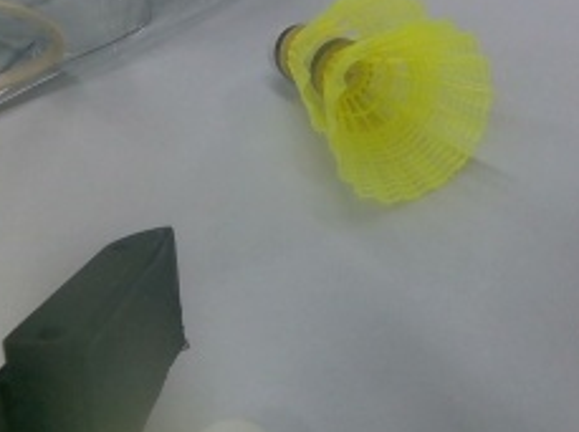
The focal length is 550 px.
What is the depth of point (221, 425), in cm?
13.6
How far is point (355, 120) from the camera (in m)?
0.225
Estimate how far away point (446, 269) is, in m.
0.183
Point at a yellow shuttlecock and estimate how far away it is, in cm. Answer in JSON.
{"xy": [385, 69], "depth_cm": 22.3}
